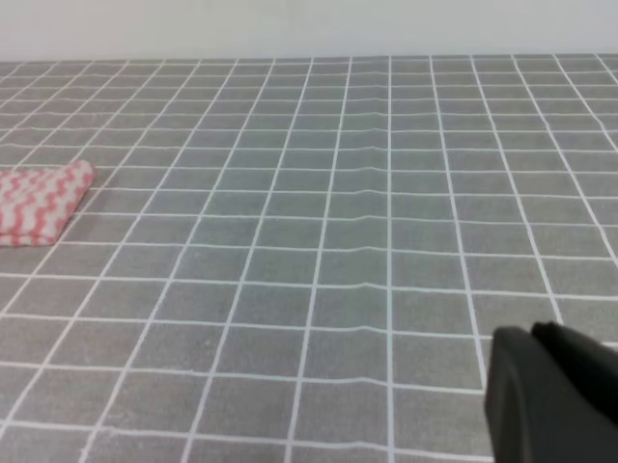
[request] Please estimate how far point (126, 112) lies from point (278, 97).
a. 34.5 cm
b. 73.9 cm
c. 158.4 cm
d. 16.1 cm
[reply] d.
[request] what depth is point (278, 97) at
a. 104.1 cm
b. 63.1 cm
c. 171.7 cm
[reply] b.
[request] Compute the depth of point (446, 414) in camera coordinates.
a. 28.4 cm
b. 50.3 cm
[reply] a.
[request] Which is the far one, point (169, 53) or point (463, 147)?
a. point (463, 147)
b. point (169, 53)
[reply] b.
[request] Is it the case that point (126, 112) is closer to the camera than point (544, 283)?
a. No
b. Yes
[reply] a.
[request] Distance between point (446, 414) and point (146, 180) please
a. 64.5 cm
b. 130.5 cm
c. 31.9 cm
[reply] c.
